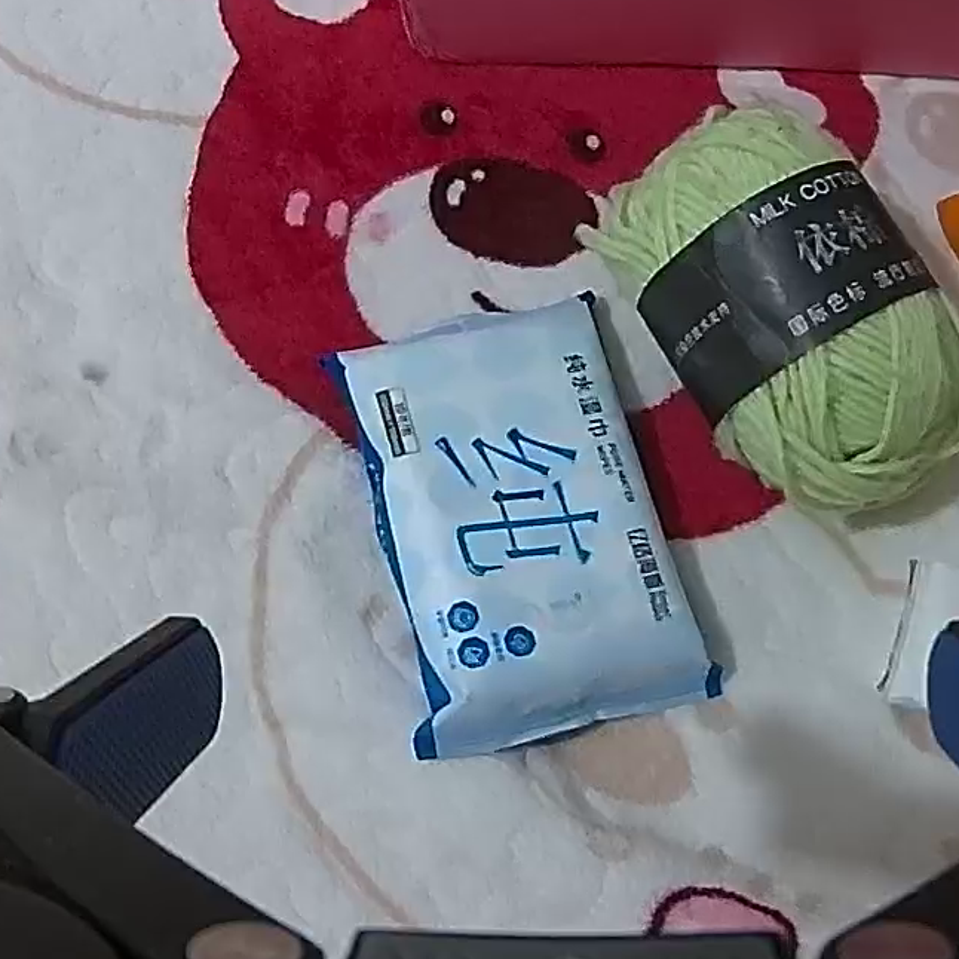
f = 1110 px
### Which way does the green yarn ball slide in the picture if it's pulled away from the blue wipes pack, right or left?
right

### If this photo were mirrored left-to-right, would the blue wipes pack appear on the right or left of the green yarn ball?
right

